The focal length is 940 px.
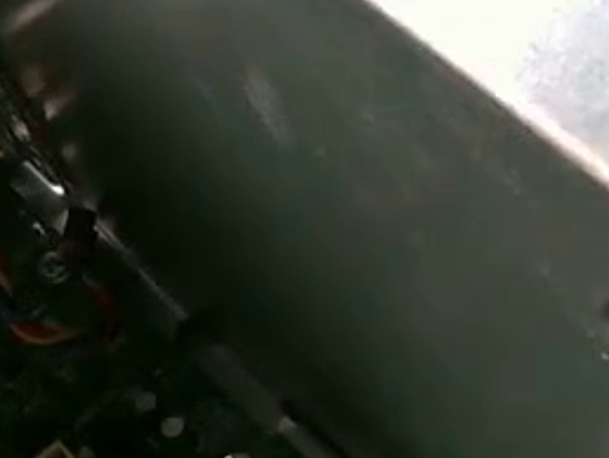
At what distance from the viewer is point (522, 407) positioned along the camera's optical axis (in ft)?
0.31

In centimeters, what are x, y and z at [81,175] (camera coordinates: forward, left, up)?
(21.5, 4.8, 1.1)

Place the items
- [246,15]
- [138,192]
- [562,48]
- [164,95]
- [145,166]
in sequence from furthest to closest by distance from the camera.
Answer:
[138,192], [145,166], [164,95], [246,15], [562,48]

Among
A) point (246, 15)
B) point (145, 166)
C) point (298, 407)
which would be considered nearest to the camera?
point (246, 15)

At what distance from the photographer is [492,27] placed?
0.06 m

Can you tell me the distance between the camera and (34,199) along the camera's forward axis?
22.8 cm

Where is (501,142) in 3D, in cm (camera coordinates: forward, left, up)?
(6.2, -1.3, 0.6)

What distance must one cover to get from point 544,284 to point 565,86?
1.8 cm

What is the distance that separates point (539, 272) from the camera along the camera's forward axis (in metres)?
0.07

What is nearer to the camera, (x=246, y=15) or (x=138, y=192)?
(x=246, y=15)

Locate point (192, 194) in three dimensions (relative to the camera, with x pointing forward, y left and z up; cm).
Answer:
(14.6, 1.6, 0.5)

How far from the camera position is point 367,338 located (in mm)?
124

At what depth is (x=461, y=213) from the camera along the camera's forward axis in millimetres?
75

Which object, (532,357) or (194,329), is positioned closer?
(532,357)

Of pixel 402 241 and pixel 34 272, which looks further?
pixel 34 272

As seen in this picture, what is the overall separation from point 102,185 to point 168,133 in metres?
0.08

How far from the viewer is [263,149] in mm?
103

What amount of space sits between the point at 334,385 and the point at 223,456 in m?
0.04

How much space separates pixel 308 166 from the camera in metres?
0.10

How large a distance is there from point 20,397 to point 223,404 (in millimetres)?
42

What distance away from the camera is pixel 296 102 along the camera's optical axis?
0.284 feet
